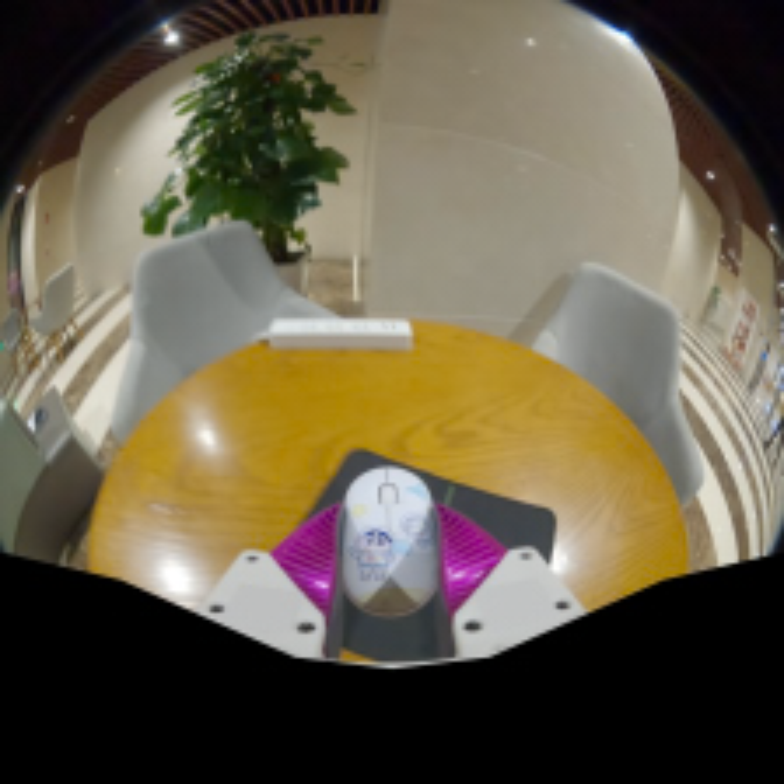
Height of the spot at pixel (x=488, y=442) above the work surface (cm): 0.0
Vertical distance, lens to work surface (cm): 27.8
